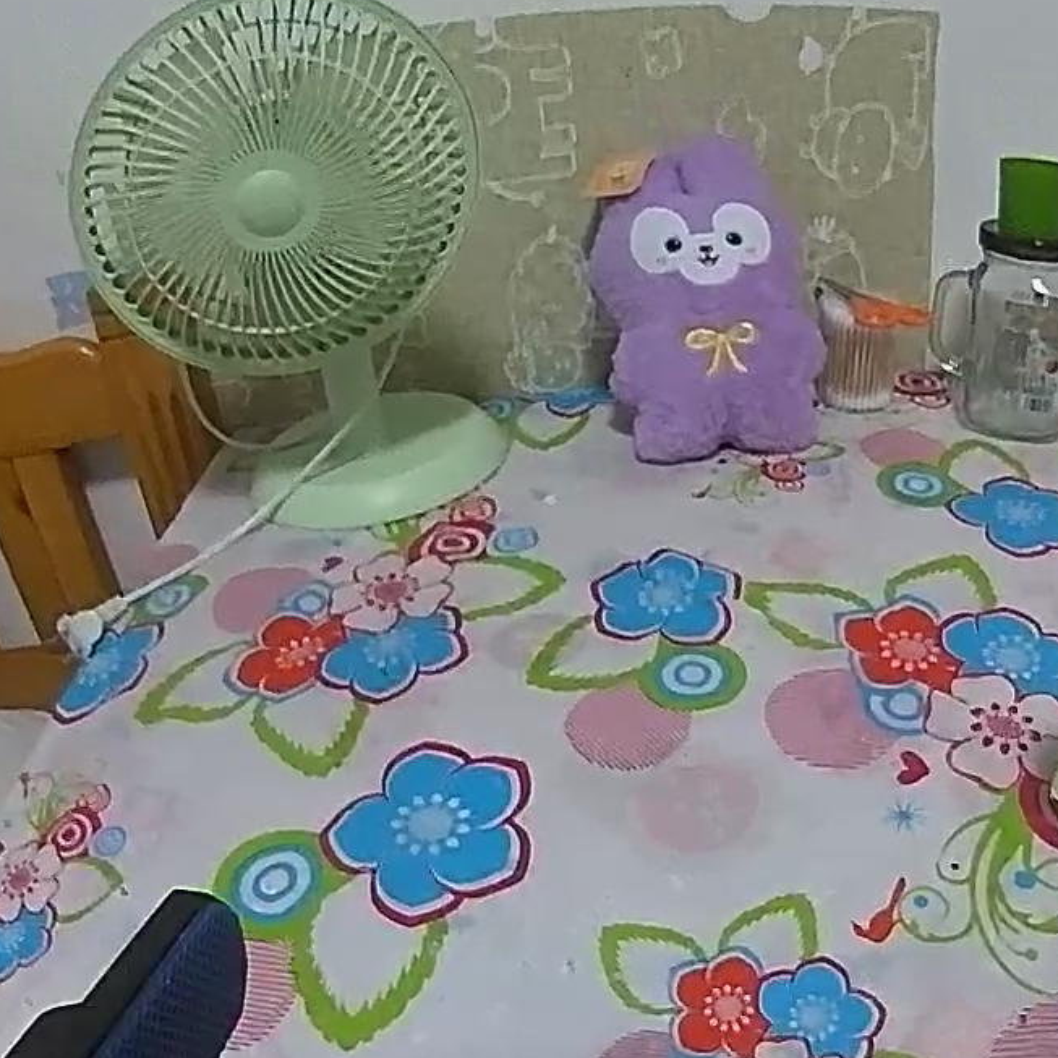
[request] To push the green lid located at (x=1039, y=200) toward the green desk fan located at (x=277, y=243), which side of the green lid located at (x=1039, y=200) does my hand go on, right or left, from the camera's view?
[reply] Right.
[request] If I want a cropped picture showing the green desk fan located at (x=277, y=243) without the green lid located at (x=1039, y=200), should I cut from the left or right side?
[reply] Right.
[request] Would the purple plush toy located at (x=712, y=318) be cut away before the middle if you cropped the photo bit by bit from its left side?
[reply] No.
